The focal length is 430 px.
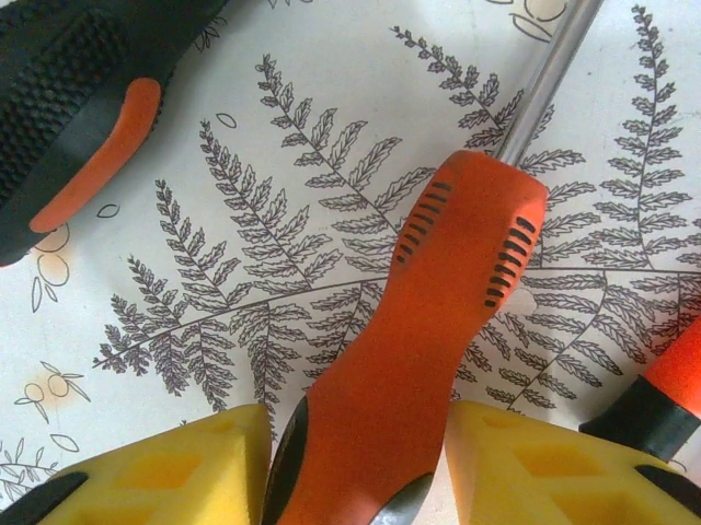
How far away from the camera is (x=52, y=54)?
0.071 meters

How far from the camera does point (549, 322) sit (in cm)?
8.8

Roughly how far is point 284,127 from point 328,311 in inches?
1.64

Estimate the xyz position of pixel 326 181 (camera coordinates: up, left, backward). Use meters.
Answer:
(0.018, 0.006, -0.092)

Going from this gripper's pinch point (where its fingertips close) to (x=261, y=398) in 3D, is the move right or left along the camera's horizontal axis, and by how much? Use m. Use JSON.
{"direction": "left", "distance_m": 0.024}

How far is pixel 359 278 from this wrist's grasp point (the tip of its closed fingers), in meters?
0.032

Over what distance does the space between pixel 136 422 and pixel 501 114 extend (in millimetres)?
118

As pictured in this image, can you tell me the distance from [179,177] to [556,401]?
0.322 ft

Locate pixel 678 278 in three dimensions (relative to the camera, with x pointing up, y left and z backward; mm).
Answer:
(-3, -63, -82)

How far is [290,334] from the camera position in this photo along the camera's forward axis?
0.330ft

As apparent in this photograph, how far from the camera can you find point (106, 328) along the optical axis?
11.1cm

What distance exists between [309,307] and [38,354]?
0.265 feet

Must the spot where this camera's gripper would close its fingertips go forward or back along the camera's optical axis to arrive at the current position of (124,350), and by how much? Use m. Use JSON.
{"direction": "forward", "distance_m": 0.018}

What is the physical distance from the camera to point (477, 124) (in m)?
0.085

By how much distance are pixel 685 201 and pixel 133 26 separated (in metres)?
0.106

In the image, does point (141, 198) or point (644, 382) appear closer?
point (644, 382)

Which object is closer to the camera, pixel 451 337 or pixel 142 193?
pixel 451 337

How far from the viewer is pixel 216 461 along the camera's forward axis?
67 mm

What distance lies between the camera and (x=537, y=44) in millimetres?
80

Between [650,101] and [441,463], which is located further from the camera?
[441,463]

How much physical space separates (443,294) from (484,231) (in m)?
0.013

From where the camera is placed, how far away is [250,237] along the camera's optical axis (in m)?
0.098

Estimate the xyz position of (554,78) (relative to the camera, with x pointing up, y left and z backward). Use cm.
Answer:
(3.5, -3.8, -8.0)

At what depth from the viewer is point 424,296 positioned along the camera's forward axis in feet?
0.254

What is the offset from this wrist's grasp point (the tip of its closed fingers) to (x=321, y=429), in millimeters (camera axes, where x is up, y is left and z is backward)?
(5, 7, 15)
